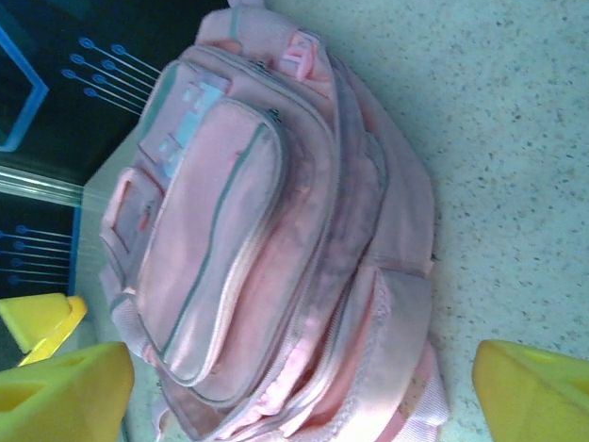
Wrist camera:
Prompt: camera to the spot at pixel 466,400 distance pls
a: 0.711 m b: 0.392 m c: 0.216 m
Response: c

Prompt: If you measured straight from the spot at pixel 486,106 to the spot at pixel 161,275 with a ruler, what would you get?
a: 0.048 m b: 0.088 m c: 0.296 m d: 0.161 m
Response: c

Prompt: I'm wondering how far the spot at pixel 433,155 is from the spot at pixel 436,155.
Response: 0.002 m

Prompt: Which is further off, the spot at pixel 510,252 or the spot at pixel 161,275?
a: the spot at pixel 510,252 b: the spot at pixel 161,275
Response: b

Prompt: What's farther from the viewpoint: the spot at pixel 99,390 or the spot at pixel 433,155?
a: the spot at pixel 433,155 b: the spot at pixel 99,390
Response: a

